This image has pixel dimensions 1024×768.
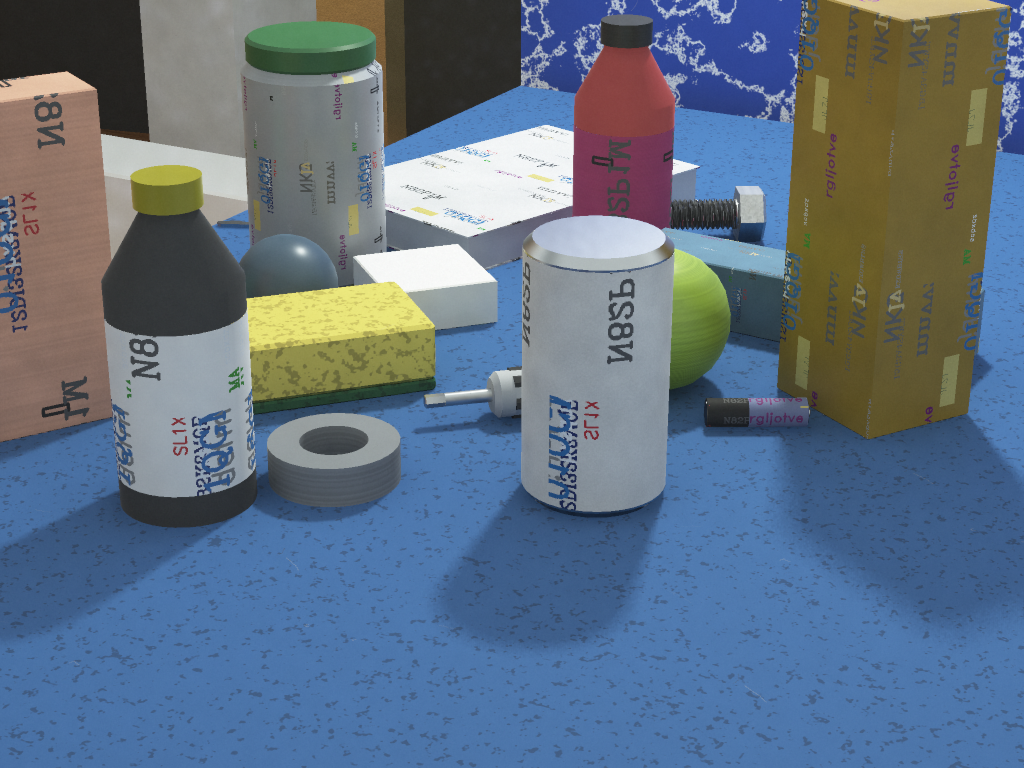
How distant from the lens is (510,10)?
13.570 feet

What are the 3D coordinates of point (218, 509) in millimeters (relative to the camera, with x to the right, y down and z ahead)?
(-129, 55, 827)

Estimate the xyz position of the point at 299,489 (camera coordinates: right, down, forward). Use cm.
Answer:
(-9.6, 4.7, 84.3)

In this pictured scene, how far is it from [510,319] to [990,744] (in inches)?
17.88

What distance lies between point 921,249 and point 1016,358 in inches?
6.09

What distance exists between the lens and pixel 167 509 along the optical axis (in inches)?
32.34

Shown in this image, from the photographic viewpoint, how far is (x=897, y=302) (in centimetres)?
88.8

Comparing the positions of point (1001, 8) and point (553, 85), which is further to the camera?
point (553, 85)

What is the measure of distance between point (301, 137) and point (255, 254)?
0.09 metres

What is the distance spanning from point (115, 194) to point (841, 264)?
1.96 metres

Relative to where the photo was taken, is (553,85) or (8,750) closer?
(8,750)

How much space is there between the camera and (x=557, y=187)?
1207 mm

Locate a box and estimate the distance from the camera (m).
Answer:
(890, 207), 0.865 m

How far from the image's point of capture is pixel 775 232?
120.2cm

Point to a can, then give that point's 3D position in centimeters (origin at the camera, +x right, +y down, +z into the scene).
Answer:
(595, 364), at (3.6, -0.8, 80.1)

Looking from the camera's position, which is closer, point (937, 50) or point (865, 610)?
point (865, 610)

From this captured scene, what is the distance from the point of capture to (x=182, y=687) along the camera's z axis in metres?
0.71

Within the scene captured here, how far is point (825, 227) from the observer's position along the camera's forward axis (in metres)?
0.91

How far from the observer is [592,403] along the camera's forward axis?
0.81m
